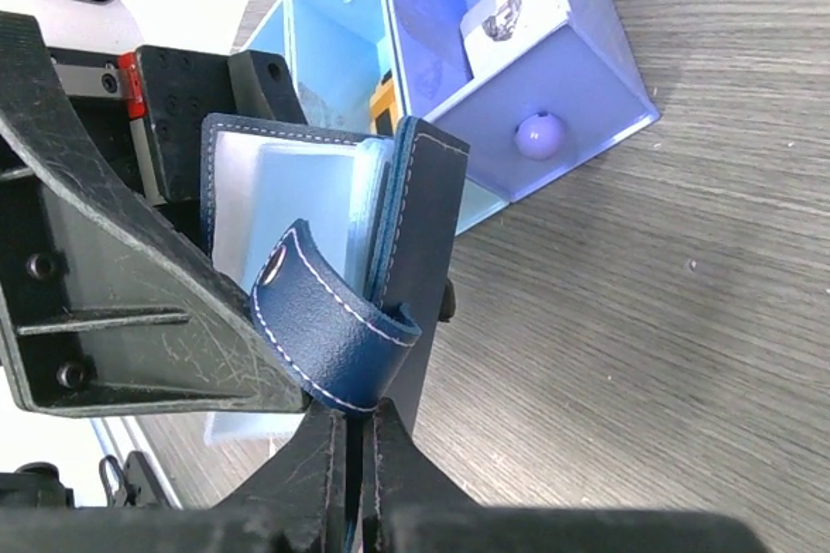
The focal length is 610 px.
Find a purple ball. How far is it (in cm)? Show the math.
Position in the image: (538, 134)
Endpoints: (523, 119), (555, 151)
Size in pixels = √((555 − 523)² + (151 − 119)²) = 45 px
Real size ≈ 1.8 cm
Depth = focal length × real size / size in pixels = 610 × 1.8 / 45 = 24.4 cm
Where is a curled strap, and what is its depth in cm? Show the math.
Position in the image: (326, 329)
Endpoints: (262, 268), (392, 379)
Size in pixels = √((392 − 262)² + (379 − 268)²) = 171 px
Real size ≈ 3.6 cm
Depth = focal length × real size / size in pixels = 610 × 3.6 / 171 = 12.8 cm
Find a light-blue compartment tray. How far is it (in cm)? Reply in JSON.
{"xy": [573, 96], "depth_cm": 23.3}
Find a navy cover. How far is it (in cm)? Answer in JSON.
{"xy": [432, 223], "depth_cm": 13.3}
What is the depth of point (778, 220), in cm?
20.8
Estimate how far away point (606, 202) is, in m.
0.258
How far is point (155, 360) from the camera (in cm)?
15.3
